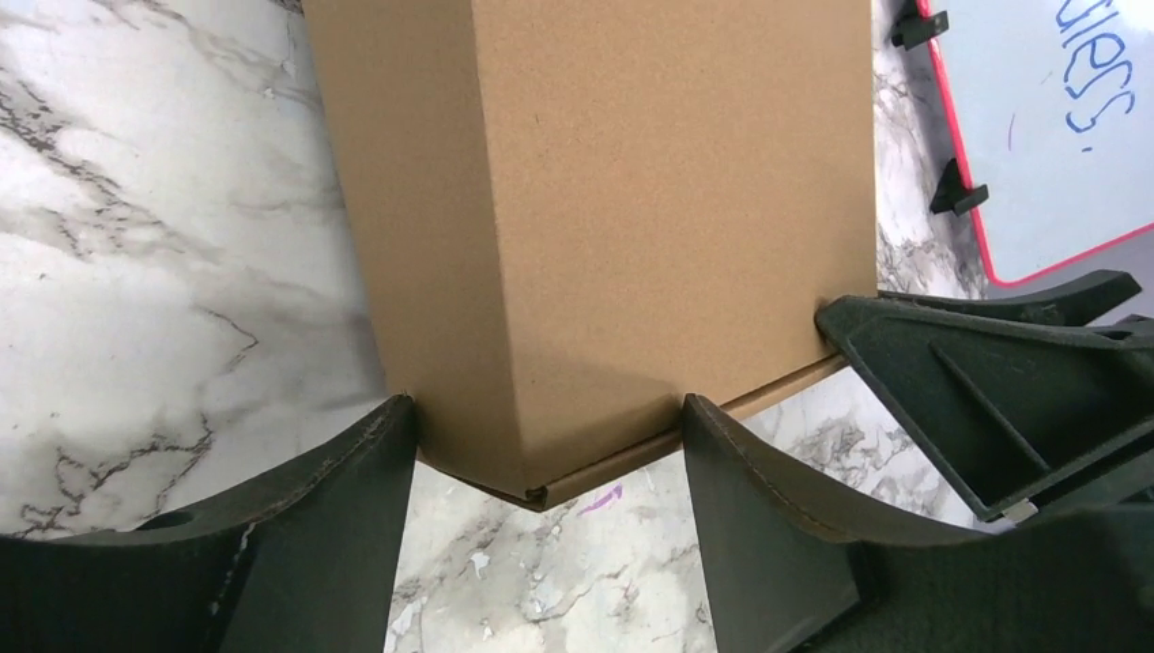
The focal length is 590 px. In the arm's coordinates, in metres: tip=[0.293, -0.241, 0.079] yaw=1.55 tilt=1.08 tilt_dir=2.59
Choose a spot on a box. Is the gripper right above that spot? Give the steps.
Box: at (603, 153)
Spot straight below the gripper: (553, 407)
Offset right in the image ≈ -0.005 m (measured parallel to the ground, though from here the point appears right of the landing spot)
Offset up in the image ≈ 0.059 m
Image right, in the arm's axes = (cos(yaw), sin(yaw)) = (cos(1.55), sin(1.55)) = (0.021, 1.000)
Image up, in the arm's axes = (-sin(yaw), cos(yaw)) = (-1.000, 0.021)
Move = offset right · image right + offset up · image up = -0.005 · (0.021, 1.000) + 0.059 · (-1.000, 0.021) = (-0.059, -0.004) m
Goal = tip + move = (0.293, -0.241) + (-0.059, -0.004) = (0.234, -0.245) m
Distance to move = √((-0.059)² + (-0.004)²) = 0.059 m
Lined up (within 0.02 m)? 0.059 ≥ 0.02, so no
